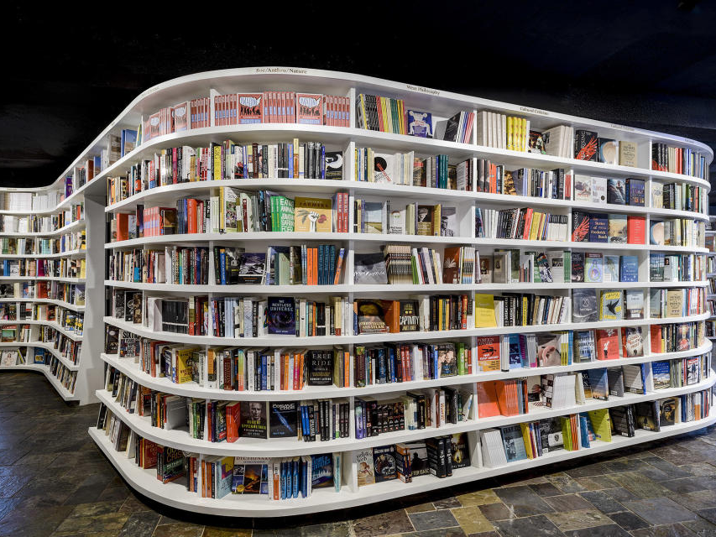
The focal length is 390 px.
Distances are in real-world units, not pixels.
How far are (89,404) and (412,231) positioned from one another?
14.0 feet

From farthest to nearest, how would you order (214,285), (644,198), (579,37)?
(644,198) → (579,37) → (214,285)

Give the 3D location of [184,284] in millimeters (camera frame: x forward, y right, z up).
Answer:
(2501, -1147, -101)

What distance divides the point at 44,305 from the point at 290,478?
5.54 m

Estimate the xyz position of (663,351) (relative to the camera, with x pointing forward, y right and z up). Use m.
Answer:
(3.60, 2.78, -0.76)

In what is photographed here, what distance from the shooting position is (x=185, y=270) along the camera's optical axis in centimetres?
251

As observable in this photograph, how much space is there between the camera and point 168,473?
255 cm

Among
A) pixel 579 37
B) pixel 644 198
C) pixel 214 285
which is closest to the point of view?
pixel 214 285

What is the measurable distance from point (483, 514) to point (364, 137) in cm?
254

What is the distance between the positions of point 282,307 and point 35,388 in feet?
15.8

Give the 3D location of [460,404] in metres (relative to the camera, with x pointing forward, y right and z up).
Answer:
(2.81, 0.74, -0.98)

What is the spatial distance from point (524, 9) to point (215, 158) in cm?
228

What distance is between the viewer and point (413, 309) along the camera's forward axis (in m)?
2.67

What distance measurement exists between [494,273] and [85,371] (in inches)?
177

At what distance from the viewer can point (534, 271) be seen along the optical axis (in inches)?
121

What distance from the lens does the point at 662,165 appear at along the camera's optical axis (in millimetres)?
3622

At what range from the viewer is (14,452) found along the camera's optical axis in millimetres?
3204

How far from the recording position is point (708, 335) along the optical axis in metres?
8.77

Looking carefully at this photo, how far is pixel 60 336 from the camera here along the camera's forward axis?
16.8 ft

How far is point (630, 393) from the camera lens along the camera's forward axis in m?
3.44

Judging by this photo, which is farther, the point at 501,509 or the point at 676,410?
the point at 676,410

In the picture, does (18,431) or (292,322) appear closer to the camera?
(292,322)
